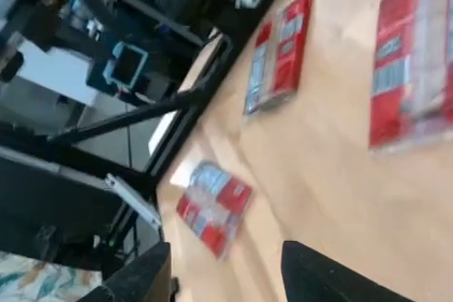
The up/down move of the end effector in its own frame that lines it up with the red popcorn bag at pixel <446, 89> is 3.9 centimeters up.
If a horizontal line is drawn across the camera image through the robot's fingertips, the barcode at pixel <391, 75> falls above it.
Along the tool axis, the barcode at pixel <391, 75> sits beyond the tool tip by 22.7 centimeters.
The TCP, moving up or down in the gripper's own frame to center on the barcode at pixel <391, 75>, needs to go 4.8 centimeters up.
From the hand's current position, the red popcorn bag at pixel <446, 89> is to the right.
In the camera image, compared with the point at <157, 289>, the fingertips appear higher.
